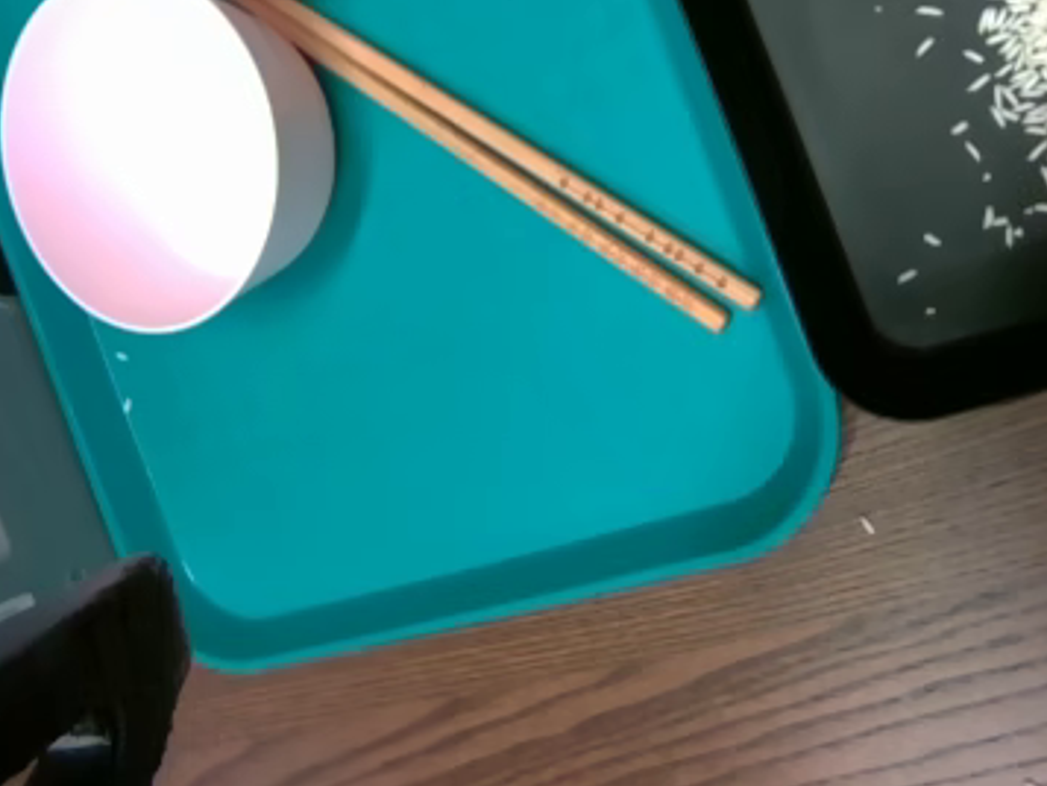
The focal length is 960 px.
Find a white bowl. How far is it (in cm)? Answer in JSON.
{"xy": [168, 145], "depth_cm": 34.3}
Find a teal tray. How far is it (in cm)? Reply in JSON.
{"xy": [450, 441], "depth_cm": 34.0}
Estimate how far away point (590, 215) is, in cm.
30.7
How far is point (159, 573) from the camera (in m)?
0.092
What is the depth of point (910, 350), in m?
0.280
